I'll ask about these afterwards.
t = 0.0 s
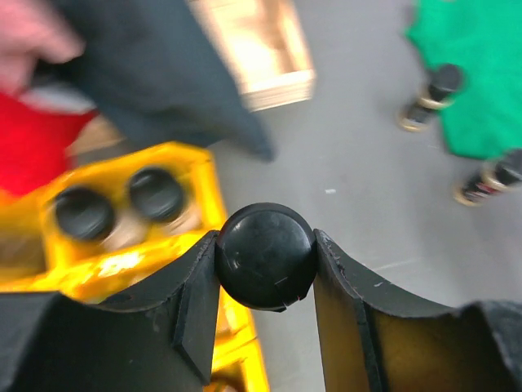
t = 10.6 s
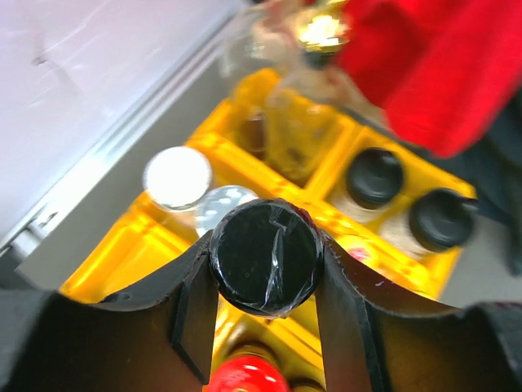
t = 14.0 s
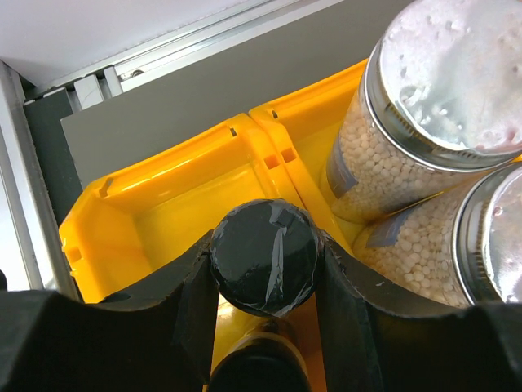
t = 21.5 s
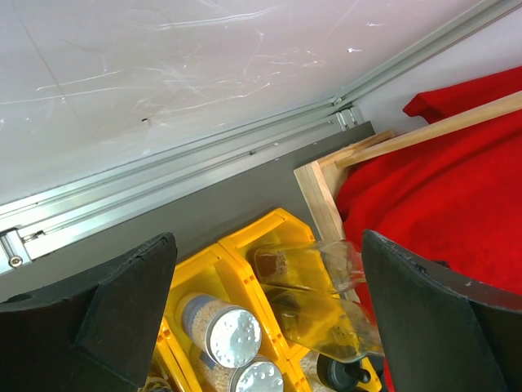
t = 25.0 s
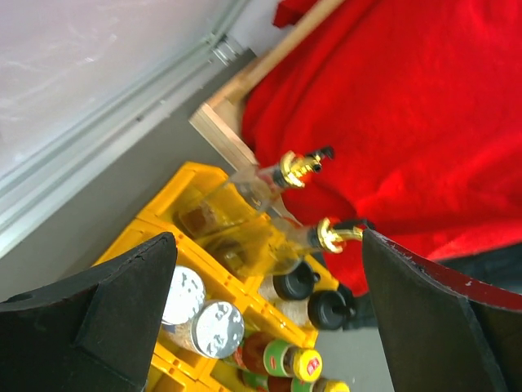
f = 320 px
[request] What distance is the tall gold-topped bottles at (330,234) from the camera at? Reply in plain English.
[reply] About 30.2 cm.
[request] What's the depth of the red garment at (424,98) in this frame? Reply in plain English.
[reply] 33.9 cm.
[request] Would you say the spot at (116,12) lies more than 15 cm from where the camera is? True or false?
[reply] True
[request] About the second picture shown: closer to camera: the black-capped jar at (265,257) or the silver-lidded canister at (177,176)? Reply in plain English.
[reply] The black-capped jar is the nearer one.
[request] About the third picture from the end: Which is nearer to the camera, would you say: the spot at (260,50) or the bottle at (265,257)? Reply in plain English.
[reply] That's the bottle at (265,257).
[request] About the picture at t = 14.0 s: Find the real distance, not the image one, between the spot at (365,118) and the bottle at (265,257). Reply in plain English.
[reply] Roughly 6.0 cm.
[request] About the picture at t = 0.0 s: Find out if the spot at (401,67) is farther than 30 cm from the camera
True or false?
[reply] True
